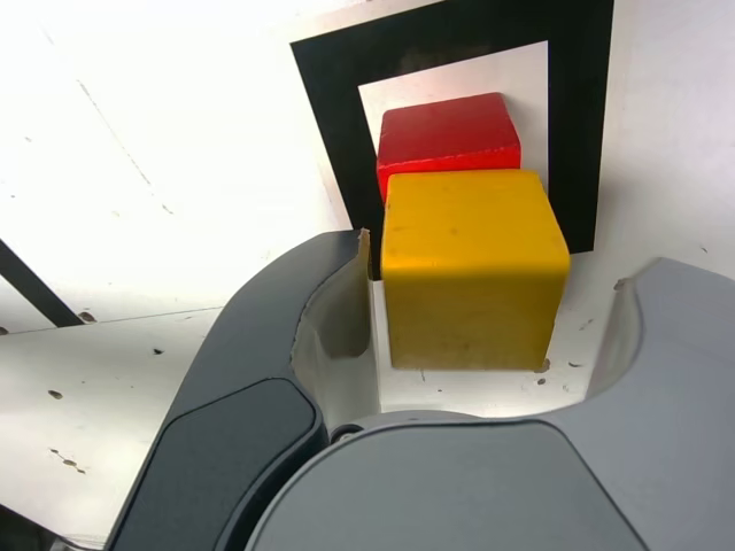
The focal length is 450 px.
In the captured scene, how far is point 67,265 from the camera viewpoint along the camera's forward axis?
0.223 meters

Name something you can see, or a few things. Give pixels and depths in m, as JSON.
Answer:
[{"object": "red cube", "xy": [447, 129], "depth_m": 0.137}, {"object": "straight black tape strip", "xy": [29, 288], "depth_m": 0.237}, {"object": "yellow cube", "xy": [471, 264], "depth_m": 0.097}]

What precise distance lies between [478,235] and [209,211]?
0.429ft

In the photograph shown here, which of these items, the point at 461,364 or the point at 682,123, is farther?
the point at 682,123

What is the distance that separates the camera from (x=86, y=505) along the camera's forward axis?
1.488 feet

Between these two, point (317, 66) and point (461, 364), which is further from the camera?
point (317, 66)

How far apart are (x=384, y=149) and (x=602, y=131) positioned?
80 millimetres

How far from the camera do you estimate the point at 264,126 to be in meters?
0.165

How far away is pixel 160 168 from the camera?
0.180 meters

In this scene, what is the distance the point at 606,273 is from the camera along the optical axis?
19.6 cm

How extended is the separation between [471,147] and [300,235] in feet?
0.309

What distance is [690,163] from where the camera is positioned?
0.159m

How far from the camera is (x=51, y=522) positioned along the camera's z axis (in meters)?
0.501

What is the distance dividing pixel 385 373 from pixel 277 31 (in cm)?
18.1

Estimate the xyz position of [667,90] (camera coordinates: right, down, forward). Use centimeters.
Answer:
(9.9, -6.0, 14.4)

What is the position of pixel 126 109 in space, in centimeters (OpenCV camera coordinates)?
(-8.8, -6.2, 16.5)

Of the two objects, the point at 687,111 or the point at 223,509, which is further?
the point at 687,111

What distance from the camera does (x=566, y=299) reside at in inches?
8.20
